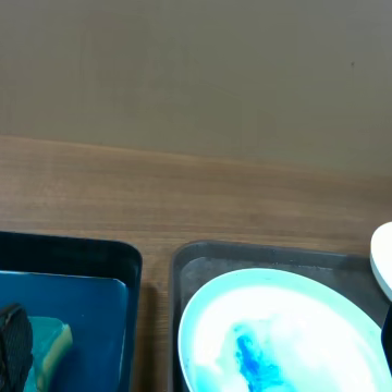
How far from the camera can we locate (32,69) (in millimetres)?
515

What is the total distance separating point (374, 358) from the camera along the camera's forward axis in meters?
0.291

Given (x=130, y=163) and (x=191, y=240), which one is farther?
(x=130, y=163)

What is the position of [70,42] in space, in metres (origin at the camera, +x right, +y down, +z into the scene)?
(-0.177, -0.216, 0.503)

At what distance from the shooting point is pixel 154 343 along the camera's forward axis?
0.933 feet

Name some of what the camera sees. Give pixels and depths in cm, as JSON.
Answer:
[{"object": "sponge", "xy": [54, 337], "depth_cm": 23.9}]

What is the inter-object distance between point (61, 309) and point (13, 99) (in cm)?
37.4

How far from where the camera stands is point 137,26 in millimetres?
503

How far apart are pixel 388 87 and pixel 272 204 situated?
0.310 m

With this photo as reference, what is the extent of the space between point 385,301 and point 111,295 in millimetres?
285

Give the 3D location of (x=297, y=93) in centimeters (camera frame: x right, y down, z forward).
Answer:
(17.0, -17.2, 58.4)

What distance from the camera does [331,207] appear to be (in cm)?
54.3

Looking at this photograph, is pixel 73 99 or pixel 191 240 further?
pixel 73 99

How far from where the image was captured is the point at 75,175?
0.495m

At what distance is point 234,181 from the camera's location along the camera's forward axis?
0.563 meters

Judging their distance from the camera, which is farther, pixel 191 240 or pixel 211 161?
pixel 211 161

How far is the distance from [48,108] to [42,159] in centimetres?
8.6

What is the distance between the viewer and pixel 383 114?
24.61 inches
